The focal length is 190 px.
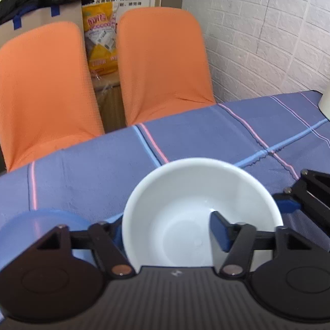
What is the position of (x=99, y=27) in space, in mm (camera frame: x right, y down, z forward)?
(-330, -665, 694)

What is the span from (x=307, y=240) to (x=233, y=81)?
850mm

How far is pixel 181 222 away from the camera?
0.494 ft

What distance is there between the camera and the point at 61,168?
0.199m

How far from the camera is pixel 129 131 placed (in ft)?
0.798

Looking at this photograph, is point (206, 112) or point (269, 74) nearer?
point (206, 112)

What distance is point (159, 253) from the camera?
0.446 ft

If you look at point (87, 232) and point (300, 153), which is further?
point (300, 153)

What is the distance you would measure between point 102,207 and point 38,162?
0.116 metres

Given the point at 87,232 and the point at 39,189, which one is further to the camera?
the point at 39,189

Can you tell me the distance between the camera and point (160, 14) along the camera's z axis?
1.717 ft

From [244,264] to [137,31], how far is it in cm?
68.4

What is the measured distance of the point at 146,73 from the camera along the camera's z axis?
0.608 m

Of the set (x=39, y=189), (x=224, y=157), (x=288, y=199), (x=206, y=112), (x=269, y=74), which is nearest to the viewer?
(x=288, y=199)

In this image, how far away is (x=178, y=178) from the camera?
0.473 feet

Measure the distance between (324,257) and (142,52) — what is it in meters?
0.682

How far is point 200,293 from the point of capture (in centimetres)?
4.8

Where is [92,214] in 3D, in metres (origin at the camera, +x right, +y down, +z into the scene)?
(-0.070, 0.046, 0.166)

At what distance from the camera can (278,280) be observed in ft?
0.154

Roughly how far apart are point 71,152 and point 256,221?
0.214 metres

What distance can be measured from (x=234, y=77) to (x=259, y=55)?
18.4cm

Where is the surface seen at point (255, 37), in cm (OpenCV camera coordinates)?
(34.3, -50.7, 55.4)

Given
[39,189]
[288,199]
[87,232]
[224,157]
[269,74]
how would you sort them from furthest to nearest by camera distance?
[269,74] → [224,157] → [39,189] → [288,199] → [87,232]
